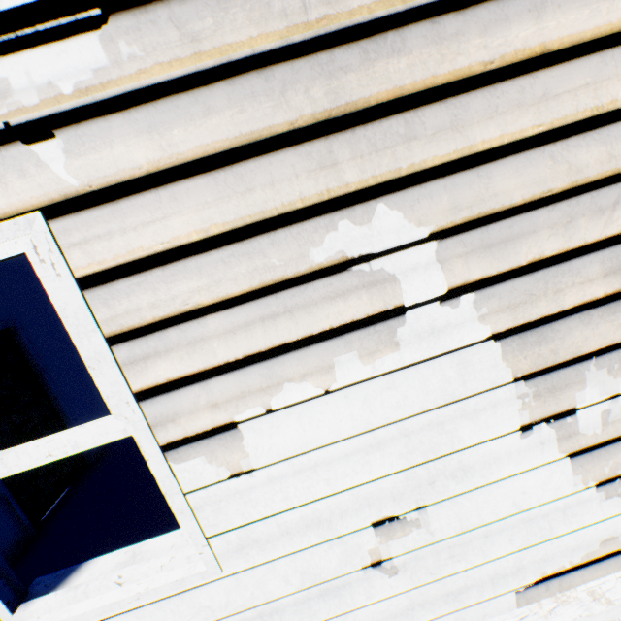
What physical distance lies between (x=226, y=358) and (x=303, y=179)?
698 mm

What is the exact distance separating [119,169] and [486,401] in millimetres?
1634

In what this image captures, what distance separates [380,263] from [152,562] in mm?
1663

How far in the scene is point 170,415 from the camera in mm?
1192

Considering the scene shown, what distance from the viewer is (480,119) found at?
42.1 inches

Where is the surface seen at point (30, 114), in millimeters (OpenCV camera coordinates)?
(-837, -585, 929)

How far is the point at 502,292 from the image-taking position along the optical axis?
4.02 feet

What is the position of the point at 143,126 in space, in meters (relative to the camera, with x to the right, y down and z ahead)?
(-0.52, -0.57, 0.97)

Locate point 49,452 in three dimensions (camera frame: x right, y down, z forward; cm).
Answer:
(-98, 53, 117)

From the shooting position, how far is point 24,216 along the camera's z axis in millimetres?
975

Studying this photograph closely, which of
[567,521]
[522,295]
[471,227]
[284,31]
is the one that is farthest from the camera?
[567,521]

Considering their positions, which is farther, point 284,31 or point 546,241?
point 546,241

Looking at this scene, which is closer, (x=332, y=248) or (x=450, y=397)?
(x=332, y=248)

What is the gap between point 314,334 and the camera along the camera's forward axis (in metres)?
1.18

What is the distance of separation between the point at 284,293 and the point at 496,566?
1.75m

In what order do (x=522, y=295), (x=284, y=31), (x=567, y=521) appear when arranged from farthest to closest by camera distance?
1. (x=567, y=521)
2. (x=522, y=295)
3. (x=284, y=31)

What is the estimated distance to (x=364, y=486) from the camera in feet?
4.47

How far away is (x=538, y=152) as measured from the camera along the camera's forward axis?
112 cm

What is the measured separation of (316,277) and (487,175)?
2.34ft

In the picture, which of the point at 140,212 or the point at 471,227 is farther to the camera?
the point at 471,227

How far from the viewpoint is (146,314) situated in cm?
110

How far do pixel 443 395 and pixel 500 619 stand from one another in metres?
1.37

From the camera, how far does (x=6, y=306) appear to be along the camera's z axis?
13.2 feet
